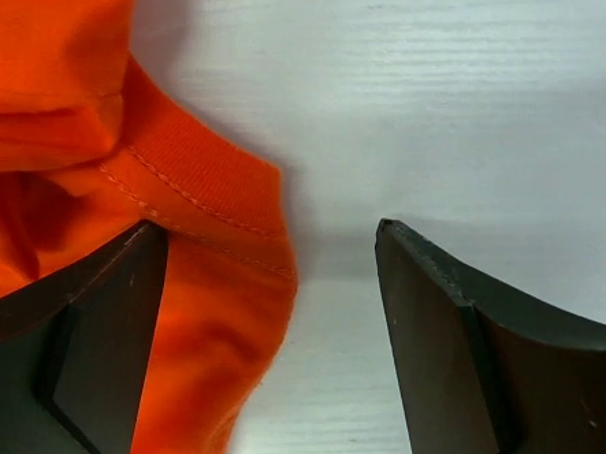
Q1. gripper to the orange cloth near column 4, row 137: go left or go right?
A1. left

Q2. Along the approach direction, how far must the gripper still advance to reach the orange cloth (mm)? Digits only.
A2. 7

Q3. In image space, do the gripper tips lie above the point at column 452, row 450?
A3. yes

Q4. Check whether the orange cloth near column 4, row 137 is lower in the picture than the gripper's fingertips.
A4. no

